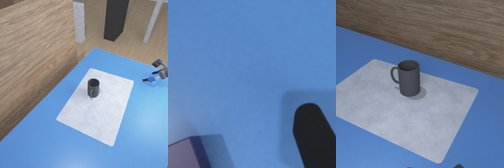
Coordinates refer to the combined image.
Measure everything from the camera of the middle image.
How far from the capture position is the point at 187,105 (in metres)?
0.13

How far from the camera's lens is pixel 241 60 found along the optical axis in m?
0.14

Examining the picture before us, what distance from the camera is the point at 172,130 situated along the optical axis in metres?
0.13

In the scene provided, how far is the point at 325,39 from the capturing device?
14.2 cm

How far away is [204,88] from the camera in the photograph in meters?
0.13

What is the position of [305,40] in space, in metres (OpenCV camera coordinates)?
(0.031, -0.025, 0.141)

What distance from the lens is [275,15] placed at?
14.3cm

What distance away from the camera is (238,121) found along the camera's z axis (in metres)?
0.13

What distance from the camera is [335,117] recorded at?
5.26 inches

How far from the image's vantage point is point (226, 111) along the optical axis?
0.13 m
